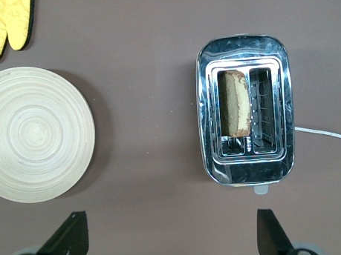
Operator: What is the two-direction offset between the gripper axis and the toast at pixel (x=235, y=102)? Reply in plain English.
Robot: The offset is 8.0 cm right and 4.1 cm up.
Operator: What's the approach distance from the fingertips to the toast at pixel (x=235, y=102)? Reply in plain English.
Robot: Around 28.0 cm to go.
